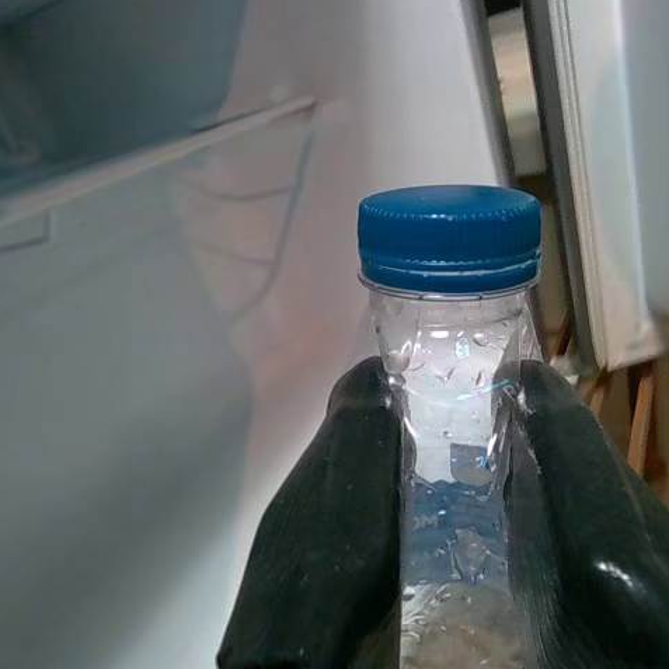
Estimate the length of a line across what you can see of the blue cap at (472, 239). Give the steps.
Actual size ≈ 2.6 cm
Endpoints: (359, 239), (540, 239)
Apparent size = 540 - 359 = 181 px
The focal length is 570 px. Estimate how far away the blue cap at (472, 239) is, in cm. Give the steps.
Distance from the camera = focal length · actual size / apparent size = 570 · 2.6 / 181 = 8.2 cm
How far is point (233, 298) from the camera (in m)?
0.41
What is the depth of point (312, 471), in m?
0.07
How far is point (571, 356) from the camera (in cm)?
38.6
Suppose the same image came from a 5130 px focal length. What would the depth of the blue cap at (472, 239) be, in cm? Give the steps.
Distance from the camera = focal length · actual size / apparent size = 5130 · 2.6 / 181 = 73.7 cm
